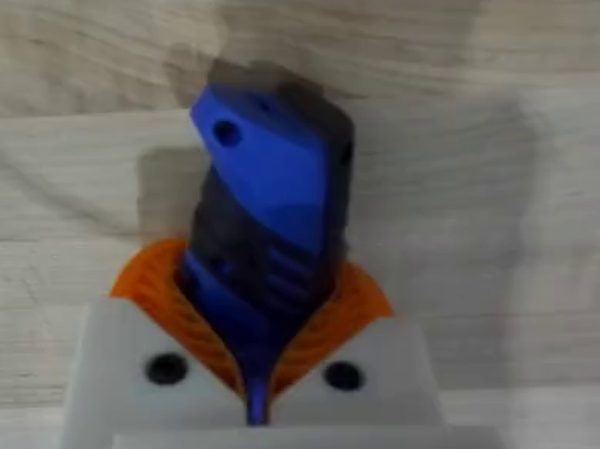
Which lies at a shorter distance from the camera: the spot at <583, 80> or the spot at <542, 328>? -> The spot at <583, 80>
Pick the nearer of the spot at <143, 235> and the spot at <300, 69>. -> The spot at <300, 69>
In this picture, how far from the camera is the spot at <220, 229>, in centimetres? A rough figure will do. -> 17 cm
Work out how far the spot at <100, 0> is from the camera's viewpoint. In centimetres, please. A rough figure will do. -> 15 cm
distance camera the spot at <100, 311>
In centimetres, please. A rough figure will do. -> 16 cm
